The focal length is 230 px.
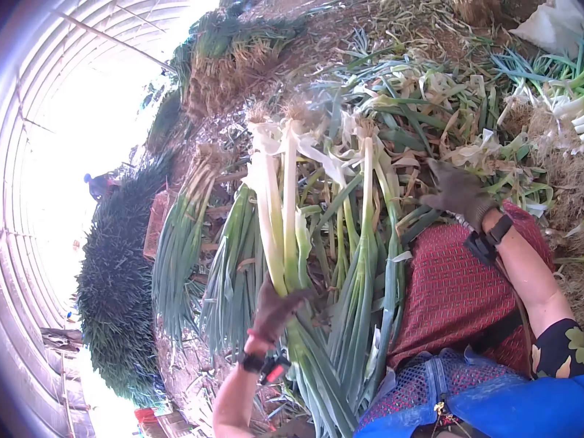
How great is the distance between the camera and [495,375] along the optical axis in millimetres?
133

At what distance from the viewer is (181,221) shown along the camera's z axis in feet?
3.401

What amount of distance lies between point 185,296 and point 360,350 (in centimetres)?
90.7

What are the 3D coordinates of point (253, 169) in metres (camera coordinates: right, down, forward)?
(-0.088, -0.110, 0.494)

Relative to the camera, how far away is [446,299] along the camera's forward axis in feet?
1.119

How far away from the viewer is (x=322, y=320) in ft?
1.937

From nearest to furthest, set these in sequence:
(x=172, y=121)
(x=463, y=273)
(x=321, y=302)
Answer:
1. (x=463, y=273)
2. (x=321, y=302)
3. (x=172, y=121)

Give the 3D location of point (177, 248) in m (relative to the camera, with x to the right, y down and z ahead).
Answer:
(-0.569, 0.142, 1.007)

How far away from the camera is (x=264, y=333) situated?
1.118 ft

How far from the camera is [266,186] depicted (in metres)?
0.450

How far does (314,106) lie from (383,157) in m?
0.599

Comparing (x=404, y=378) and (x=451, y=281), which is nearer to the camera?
(x=404, y=378)

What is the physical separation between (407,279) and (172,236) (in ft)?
3.421

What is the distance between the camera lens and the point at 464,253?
343mm

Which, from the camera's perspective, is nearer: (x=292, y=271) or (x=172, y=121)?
(x=292, y=271)

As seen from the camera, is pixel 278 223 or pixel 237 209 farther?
pixel 237 209

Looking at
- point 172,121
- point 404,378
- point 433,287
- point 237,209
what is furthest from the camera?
point 172,121

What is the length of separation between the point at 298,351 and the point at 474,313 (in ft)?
1.124

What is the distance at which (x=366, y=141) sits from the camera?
2.051ft

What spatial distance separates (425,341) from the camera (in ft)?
1.088

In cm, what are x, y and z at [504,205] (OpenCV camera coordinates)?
(48.1, -3.6, 34.0)

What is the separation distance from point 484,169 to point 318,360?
71.9 centimetres

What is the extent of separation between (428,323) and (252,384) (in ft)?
1.156
